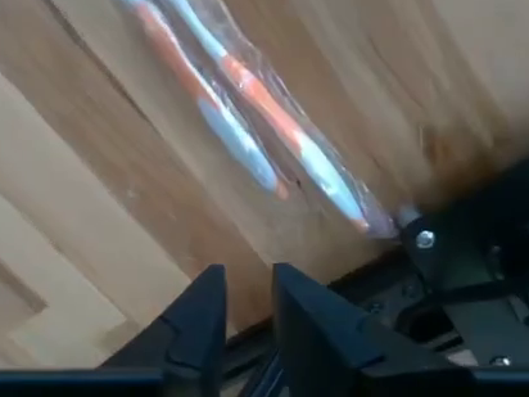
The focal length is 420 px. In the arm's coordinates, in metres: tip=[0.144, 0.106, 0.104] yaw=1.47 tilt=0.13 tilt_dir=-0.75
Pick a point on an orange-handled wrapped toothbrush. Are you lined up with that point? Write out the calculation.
Orange-handled wrapped toothbrush: at (257, 95)
Where the gripper would land: (253, 143)
Offset right in the picture ≈ 0.001 m
Offset up in the picture ≈ 0.023 m
Picture right, in the arm's axes = (cos(yaw), sin(yaw)) = (cos(1.47), sin(1.47)) = (0.101, 0.995)
Picture up, in the arm's axes = (-sin(yaw), cos(yaw)) = (-0.995, 0.101)
Move = offset right × picture right + offset up × picture up = 0.001 × (0.101, 0.995) + 0.023 × (-0.995, 0.101) = (-0.023, 0.003) m
Goal = tip + move = (0.144, 0.106) + (-0.023, 0.003) = (0.121, 0.109) m
Distance to move = √((-0.023)² + 0.003²) = 0.023 m
Lined up (within 0.02 m)? 0.023 ≥ 0.02, so no
